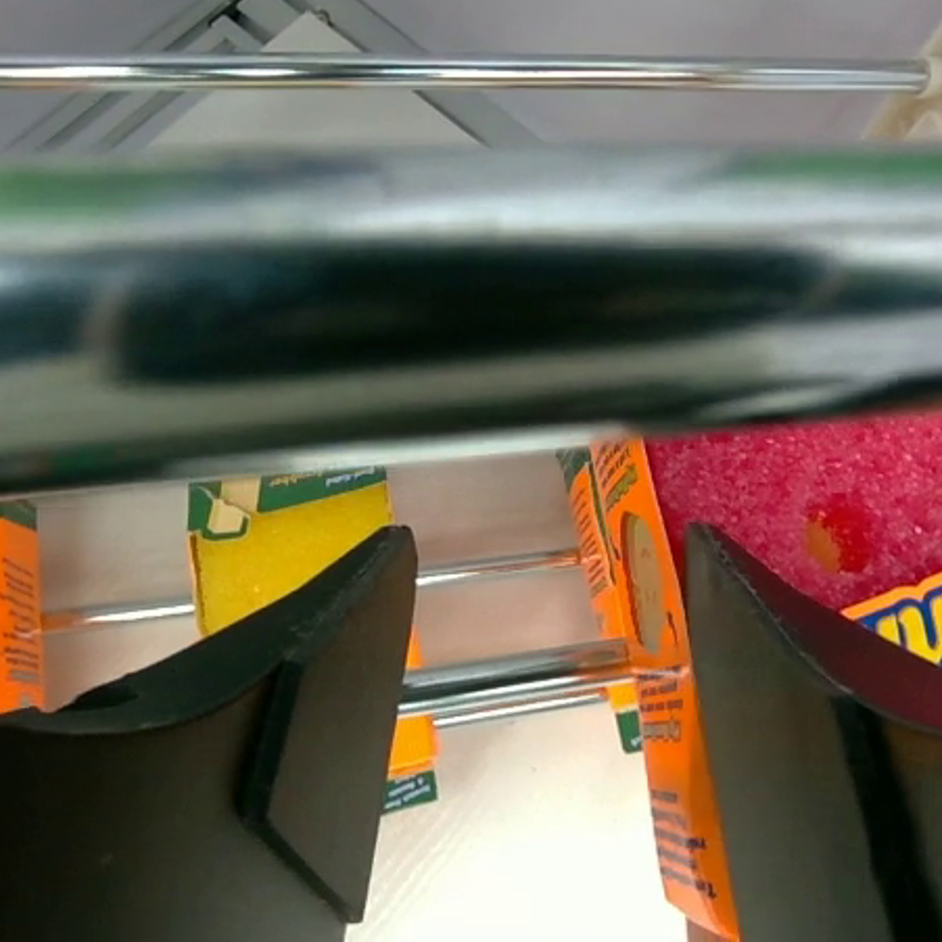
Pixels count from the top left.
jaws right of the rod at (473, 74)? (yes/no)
yes
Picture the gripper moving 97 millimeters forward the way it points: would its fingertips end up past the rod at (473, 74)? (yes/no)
no
